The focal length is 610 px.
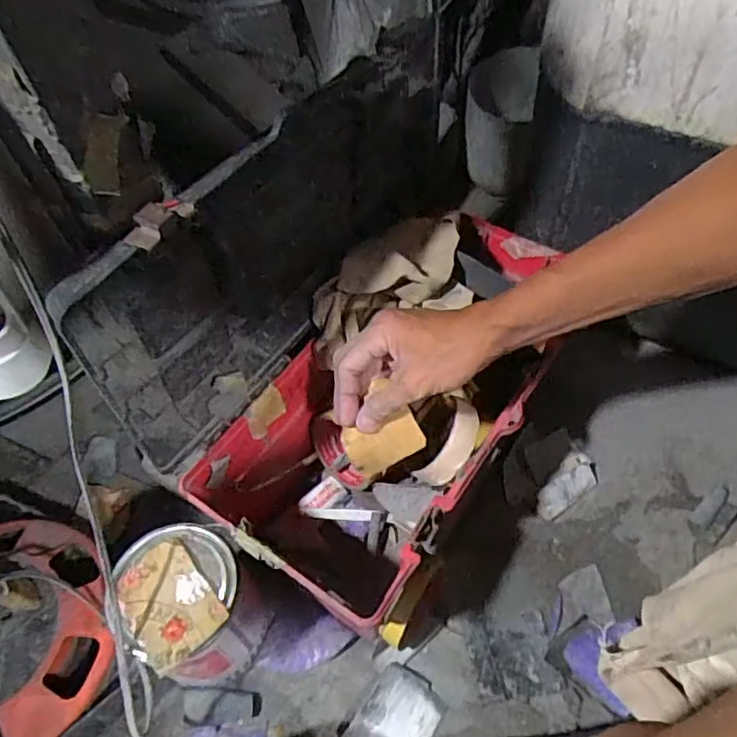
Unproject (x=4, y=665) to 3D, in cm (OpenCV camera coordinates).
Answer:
(-29.0, 23.7, 48.6)

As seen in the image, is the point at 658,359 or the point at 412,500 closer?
the point at 412,500

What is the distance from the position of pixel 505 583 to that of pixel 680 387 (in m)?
0.33

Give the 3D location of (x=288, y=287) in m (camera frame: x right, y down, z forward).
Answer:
(-0.072, -0.074, 0.552)

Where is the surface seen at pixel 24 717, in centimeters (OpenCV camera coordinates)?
(-26.3, 26.7, 46.7)

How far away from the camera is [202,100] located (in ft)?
3.06

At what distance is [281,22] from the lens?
0.94 metres

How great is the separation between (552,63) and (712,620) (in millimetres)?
445

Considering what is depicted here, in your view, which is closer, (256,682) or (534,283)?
(534,283)

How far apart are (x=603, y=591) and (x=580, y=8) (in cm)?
51.3

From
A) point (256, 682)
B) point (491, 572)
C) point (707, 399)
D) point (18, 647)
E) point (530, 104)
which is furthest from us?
point (530, 104)

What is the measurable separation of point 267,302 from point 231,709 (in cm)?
35.5

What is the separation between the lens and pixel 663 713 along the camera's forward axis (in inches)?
14.56

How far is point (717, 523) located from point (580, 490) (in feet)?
0.46

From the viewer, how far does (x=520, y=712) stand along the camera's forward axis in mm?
530

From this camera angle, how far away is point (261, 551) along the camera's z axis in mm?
464

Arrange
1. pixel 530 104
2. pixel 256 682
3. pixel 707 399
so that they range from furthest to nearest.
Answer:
1. pixel 530 104
2. pixel 707 399
3. pixel 256 682

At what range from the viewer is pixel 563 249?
0.63m

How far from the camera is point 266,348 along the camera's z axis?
1.861ft

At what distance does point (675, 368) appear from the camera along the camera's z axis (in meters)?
0.74

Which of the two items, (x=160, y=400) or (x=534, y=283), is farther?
(x=160, y=400)

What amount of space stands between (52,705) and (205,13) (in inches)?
38.13

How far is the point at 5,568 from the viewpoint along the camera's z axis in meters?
0.49
